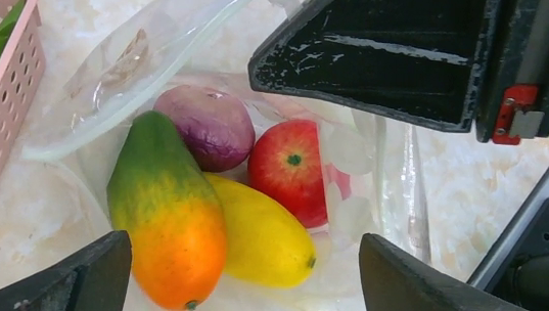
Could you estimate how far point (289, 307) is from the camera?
About 33.6 cm

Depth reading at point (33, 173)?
About 31.4 cm

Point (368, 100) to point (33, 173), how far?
About 26.4 cm

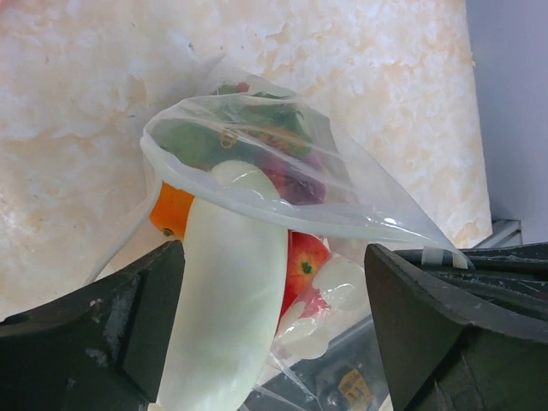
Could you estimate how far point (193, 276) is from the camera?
About 17.9 cm

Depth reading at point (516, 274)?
About 12.6 cm

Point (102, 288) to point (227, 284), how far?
About 8.9 cm

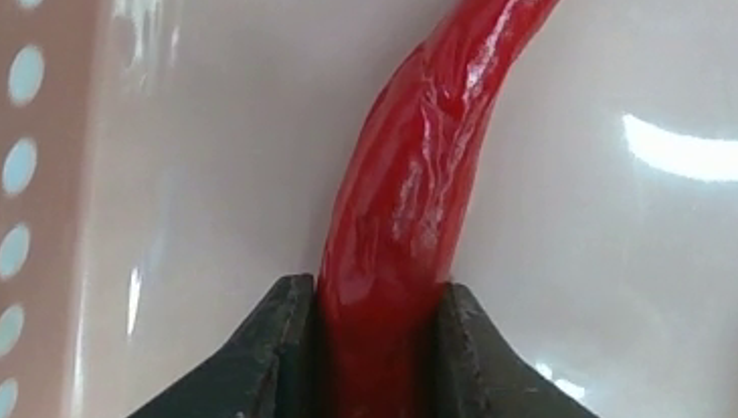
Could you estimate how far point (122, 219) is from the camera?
About 16.1 cm

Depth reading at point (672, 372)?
About 14.9 cm

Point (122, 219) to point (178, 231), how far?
About 1.1 cm

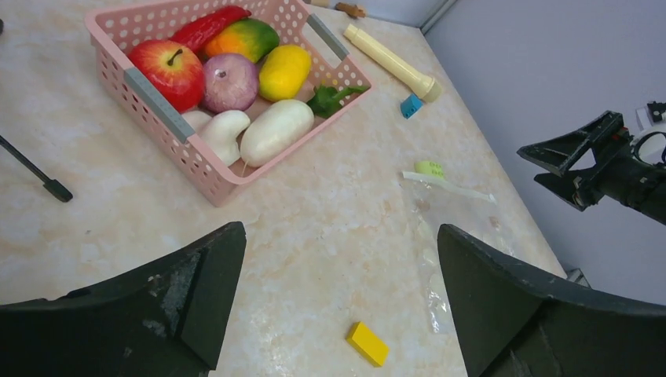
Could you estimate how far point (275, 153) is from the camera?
About 39.8 cm

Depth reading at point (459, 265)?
About 12.0 cm

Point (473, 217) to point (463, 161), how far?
About 13.5 cm

